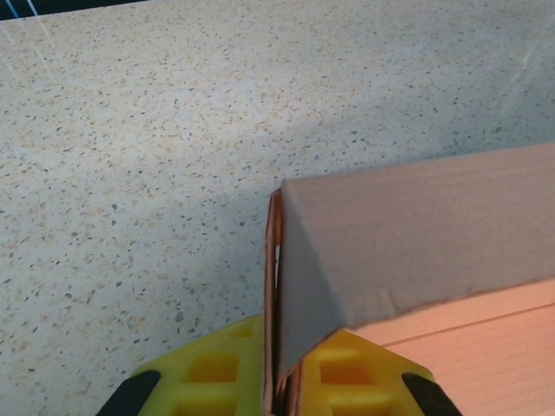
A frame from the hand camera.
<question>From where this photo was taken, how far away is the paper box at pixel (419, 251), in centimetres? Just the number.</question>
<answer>5.7</answer>
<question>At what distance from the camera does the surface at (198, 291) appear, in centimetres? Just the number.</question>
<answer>18.3</answer>
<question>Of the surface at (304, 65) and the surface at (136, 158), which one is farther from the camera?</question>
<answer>surface at (304, 65)</answer>
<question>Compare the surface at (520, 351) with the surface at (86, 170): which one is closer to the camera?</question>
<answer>surface at (520, 351)</answer>
